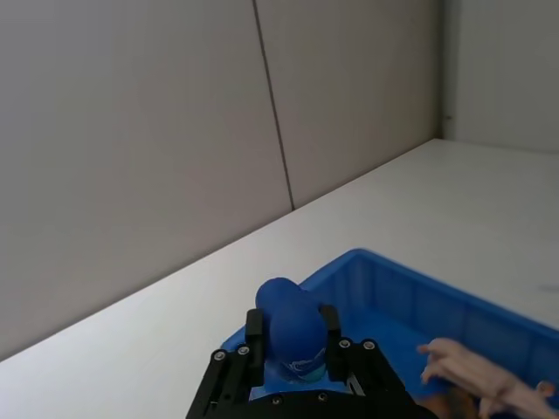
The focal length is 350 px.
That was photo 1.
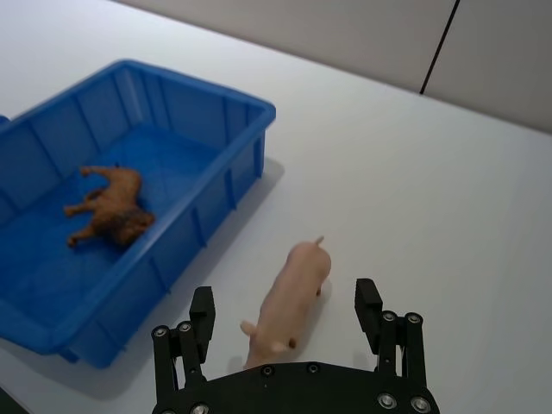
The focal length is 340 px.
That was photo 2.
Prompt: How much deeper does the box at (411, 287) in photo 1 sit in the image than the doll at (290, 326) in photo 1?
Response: Roughly 15.9 centimeters farther from the camera.

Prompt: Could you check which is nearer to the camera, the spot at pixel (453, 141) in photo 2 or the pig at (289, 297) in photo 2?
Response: The pig at (289, 297) in photo 2, by the look of it.

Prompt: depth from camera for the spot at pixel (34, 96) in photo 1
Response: Approximately 35.6 centimeters.

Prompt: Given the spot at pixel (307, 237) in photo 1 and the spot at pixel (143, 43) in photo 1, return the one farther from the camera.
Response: I'd go with the spot at pixel (307, 237) in photo 1.

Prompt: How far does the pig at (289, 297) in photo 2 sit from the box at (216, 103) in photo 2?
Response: Around 19.9 centimeters.

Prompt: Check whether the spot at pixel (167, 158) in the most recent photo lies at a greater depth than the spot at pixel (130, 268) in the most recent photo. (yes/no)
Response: Yes

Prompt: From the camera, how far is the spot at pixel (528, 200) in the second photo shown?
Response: Maybe 32.7 centimeters.

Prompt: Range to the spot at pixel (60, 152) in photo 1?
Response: Approximately 38.3 centimeters.

